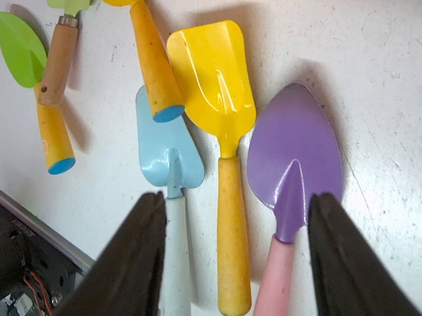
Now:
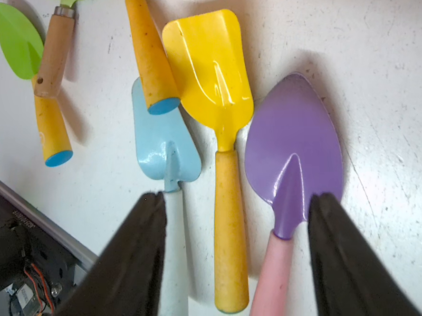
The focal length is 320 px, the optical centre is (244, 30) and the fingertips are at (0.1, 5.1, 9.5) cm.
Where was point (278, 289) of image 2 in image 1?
[280, 293]
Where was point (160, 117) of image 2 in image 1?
[164, 125]
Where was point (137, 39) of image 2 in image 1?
[142, 49]
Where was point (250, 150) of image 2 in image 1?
[252, 156]
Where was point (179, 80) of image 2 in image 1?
[183, 88]
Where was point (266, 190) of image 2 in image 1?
[268, 195]
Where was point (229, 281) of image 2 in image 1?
[232, 284]
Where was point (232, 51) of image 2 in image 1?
[235, 61]
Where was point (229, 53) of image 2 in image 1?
[232, 62]
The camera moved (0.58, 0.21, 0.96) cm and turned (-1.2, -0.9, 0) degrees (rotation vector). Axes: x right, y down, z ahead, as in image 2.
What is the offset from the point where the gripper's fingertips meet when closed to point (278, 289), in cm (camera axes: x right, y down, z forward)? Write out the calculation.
In image 1: (280, 293)
Lens distortion: small
Without the rotation = (280, 293) rotated by (1.2, 0.9, 0) degrees = (284, 282)
Parallax in y = 282 − 289 = -7 px, too small to triangulate
Depth by eye ≈ 22.4 cm
Right of the camera ≈ 2.4 cm
Down from the camera ≈ 17.0 cm
Offset = (right, down, depth) − fingertips = (2.4, 17.0, 22.4) − (0.1, 5.1, 9.5) = (2.3, 11.9, 12.9) cm
Would closing now pinch that exact spot? no
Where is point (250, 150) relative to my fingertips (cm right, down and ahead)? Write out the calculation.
In image 1: (252, 156)
Lens distortion: small
Without the rotation = (252, 156) rotated by (1.2, 0.9, 0) degrees = (257, 148)
Parallax in x = 257 − 250 = 7 px, too small to triangulate
Depth by eye ≈ 23.8 cm
Right of the camera ≈ 0.4 cm
Down from the camera ≈ 8.3 cm
Offset = (right, down, depth) − fingertips = (0.4, 8.3, 23.8) − (0.1, 5.1, 9.5) = (0.3, 3.2, 14.3) cm
Would closing now pinch that exact spot? no
